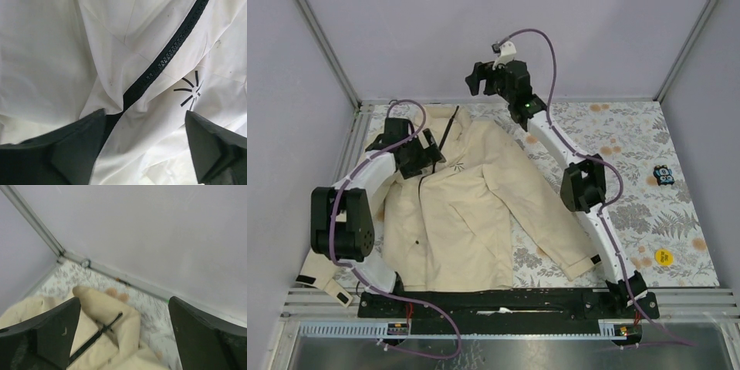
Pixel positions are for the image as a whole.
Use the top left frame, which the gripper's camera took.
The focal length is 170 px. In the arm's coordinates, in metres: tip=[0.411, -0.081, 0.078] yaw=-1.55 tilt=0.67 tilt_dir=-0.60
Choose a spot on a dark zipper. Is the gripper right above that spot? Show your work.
Dark zipper: at (166, 52)
Going straight down, the gripper lands at: (137, 109)
Error right in the image: about 0.015 m
Error up in the image: about 0.056 m
Image right, in the arm's axes = (cos(yaw), sin(yaw)) = (cos(-1.55), sin(-1.55)) = (0.021, -1.000)
Image up, in the arm's axes = (-sin(yaw), cos(yaw)) = (1.000, 0.021)
Move = error right * image right + error up * image up = 0.015 * (0.021, -1.000) + 0.056 * (1.000, 0.021) = (0.056, -0.014) m
Target = tip + move = (0.411, -0.081) + (0.056, -0.014) = (0.467, -0.095) m
Distance to move = sqrt(0.056^2 + (-0.014)^2) = 0.058 m
Lined up (within 0.02 m)? 0.058 >= 0.02, so no
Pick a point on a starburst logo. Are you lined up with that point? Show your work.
Starburst logo: at (189, 90)
Going straight down, the gripper lands at: (137, 109)
Error right in the image: about 0.060 m
Error up in the image: about 0.012 m
Image right, in the arm's axes = (cos(yaw), sin(yaw)) = (cos(-1.55), sin(-1.55)) = (0.021, -1.000)
Image up, in the arm's axes = (-sin(yaw), cos(yaw)) = (1.000, 0.021)
Move = error right * image right + error up * image up = 0.060 * (0.021, -1.000) + 0.012 * (1.000, 0.021) = (0.013, -0.060) m
Target = tip + move = (0.411, -0.081) + (0.013, -0.060) = (0.424, -0.141) m
Distance to move = sqrt(0.013^2 + (-0.060)^2) = 0.061 m
Lined up (within 0.02 m)? 0.061 >= 0.02, so no
